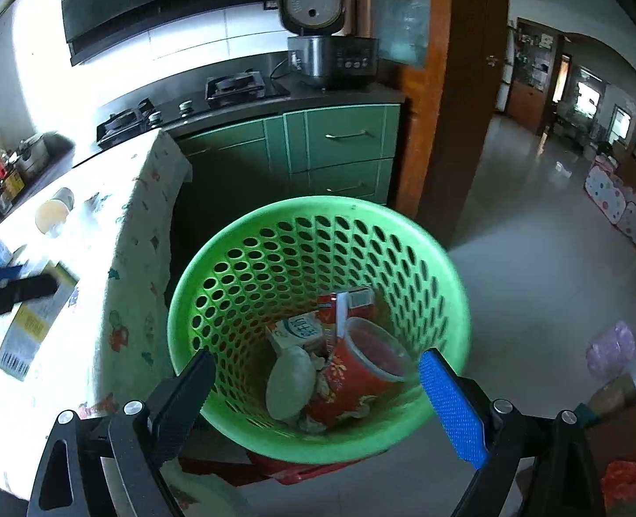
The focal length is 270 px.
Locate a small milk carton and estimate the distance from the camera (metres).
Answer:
(299, 335), 0.369 metres

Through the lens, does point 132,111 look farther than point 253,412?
Yes

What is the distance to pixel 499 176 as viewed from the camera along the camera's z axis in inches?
75.16

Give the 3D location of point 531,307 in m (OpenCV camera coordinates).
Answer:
(1.087, 0.227, 1.049)

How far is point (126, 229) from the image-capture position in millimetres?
291

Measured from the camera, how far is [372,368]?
232mm

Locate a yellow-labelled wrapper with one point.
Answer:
[35, 326]

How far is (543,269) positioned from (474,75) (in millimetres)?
1240

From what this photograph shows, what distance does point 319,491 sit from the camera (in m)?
0.617

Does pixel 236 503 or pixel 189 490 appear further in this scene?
pixel 236 503

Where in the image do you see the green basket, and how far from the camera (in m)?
[237,260], 0.299 m

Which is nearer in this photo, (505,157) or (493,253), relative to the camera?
(493,253)

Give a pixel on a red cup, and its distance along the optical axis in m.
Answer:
[360,374], 0.238 m

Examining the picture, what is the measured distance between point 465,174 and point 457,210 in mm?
199

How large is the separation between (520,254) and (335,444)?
166.3cm

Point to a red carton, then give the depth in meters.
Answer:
[347,304], 0.320 meters

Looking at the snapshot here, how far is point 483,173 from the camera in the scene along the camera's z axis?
1.906 m

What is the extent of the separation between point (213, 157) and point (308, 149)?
291 millimetres

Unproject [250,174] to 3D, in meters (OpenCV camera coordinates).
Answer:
(-0.207, -0.262, 0.796)

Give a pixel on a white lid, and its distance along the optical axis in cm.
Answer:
(290, 383), 29.3 cm

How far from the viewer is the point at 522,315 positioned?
3.358 ft

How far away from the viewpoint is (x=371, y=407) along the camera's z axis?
0.253 m

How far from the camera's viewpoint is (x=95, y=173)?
439 mm
